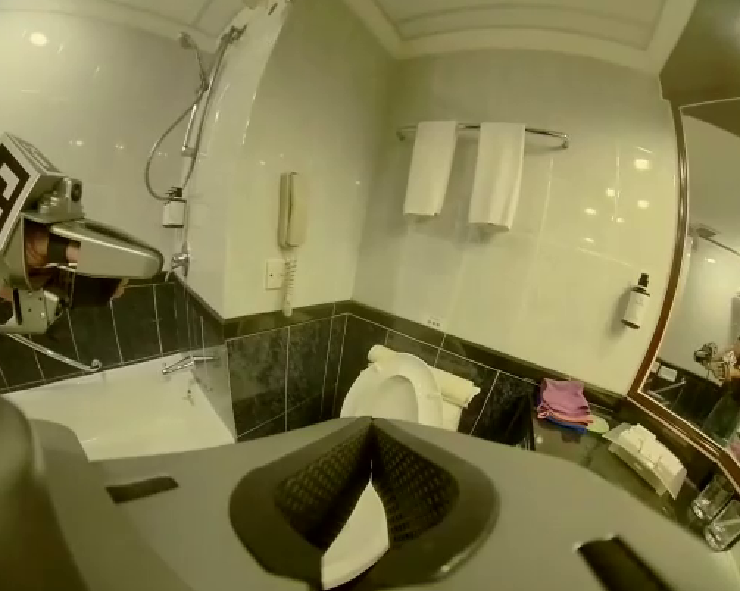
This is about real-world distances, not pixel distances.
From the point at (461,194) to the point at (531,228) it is 267 mm.
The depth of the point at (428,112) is 741 mm.
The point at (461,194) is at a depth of 720 mm.
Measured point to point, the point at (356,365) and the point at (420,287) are 502 mm apart.
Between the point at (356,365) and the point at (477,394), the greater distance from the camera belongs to the point at (356,365).
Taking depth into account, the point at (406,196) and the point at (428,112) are 404 mm apart.
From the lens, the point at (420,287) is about 842 mm away.
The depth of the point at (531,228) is 608 mm.
